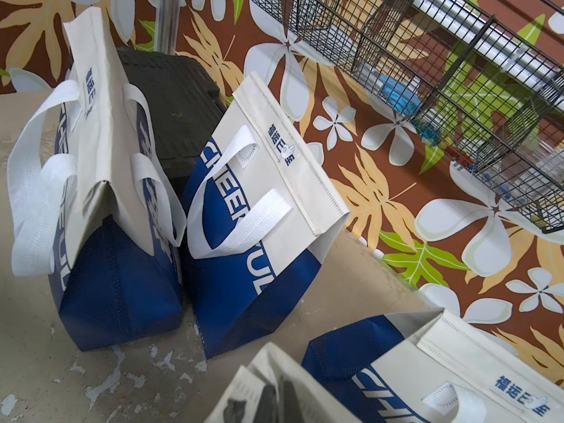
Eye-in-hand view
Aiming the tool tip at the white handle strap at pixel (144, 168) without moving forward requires 4 inches to the left and 2 inches up.
